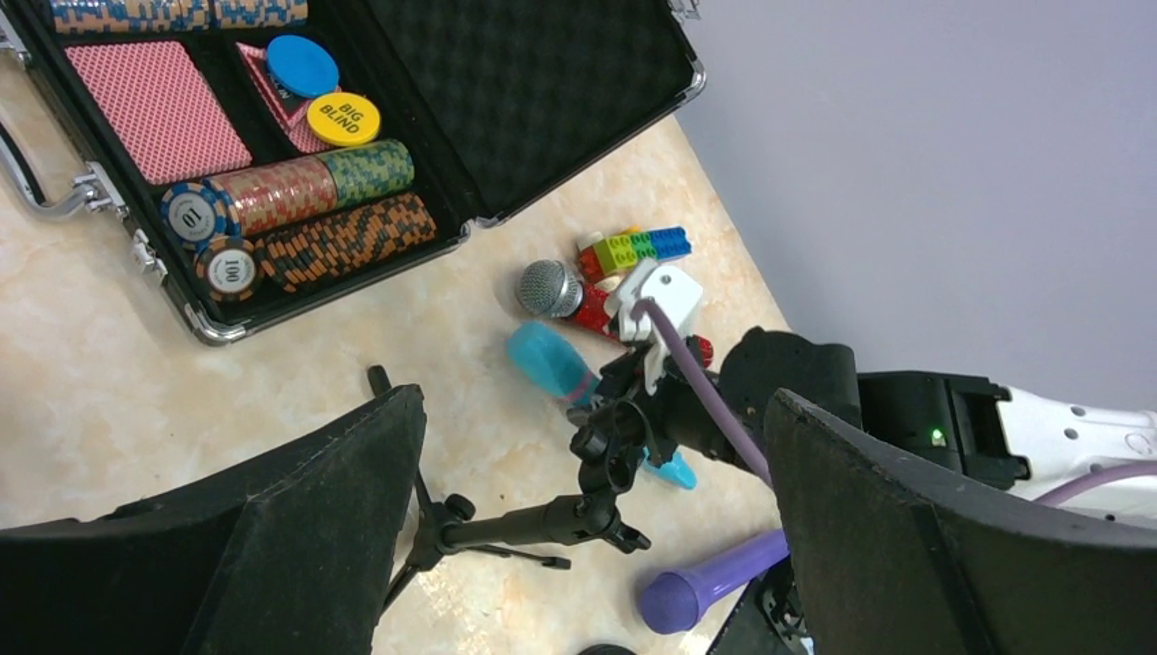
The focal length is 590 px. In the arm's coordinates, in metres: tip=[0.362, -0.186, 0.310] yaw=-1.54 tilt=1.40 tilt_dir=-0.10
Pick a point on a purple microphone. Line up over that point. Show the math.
Purple microphone: at (677, 599)
Going straight down, the gripper lands at: (293, 535)
Offset right in the image ≈ 0.297 m
Offset up in the image ≈ -0.025 m
Image right, in the arm's axes = (cos(yaw), sin(yaw)) = (cos(-1.54), sin(-1.54)) = (0.031, -1.000)
Image up, in the arm's axes = (-sin(yaw), cos(yaw)) = (1.000, 0.031)
Move = offset right · image right + offset up · image up = 0.297 · (0.031, -1.000) + (-0.025) · (1.000, 0.031) = (-0.016, -0.298) m
New position = tip + move = (0.362, -0.186) + (-0.016, -0.298) = (0.346, -0.484) m
Length of the move = √((-0.016)² + (-0.298)²) = 0.298 m
Lined up before moving (within 0.02 m)? 0.298 ≥ 0.02, so no
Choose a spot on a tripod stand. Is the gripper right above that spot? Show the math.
Tripod stand: at (576, 519)
Going straight down, the gripper lands at: (293, 535)
Offset right in the image ≈ 0.081 m
Offset up in the image ≈ -0.003 m
Image right, in the arm's axes = (cos(yaw), sin(yaw)) = (cos(-1.54), sin(-1.54)) = (0.031, -1.000)
Image up, in the arm's axes = (-sin(yaw), cos(yaw)) = (1.000, 0.031)
Move = offset right · image right + offset up · image up = 0.081 · (0.031, -1.000) + (-0.003) · (1.000, 0.031) = (0.000, -0.081) m
New position = tip + move = (0.362, -0.186) + (0.000, -0.081) = (0.362, -0.267) m
Length of the move = √(0.000² + (-0.081)²) = 0.081 m
Lined up (within 0.02 m)? 0.081 ≥ 0.02, so no
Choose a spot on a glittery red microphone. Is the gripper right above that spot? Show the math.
Glittery red microphone: at (555, 296)
Going straight down, the gripper lands at: (293, 535)
Offset right in the image ≈ 0.154 m
Offset up in the image ≈ 0.203 m
Image right, in the arm's axes = (cos(yaw), sin(yaw)) = (cos(-1.54), sin(-1.54)) = (0.031, -1.000)
Image up, in the arm's axes = (-sin(yaw), cos(yaw)) = (1.000, 0.031)
Move = offset right · image right + offset up · image up = 0.154 · (0.031, -1.000) + 0.203 · (1.000, 0.031) = (0.208, -0.148) m
New position = tip + move = (0.362, -0.186) + (0.208, -0.148) = (0.570, -0.334) m
Length of the move = √(0.208² + (-0.148)²) = 0.255 m
Lined up (within 0.02 m)? 0.255 ≥ 0.02, so no
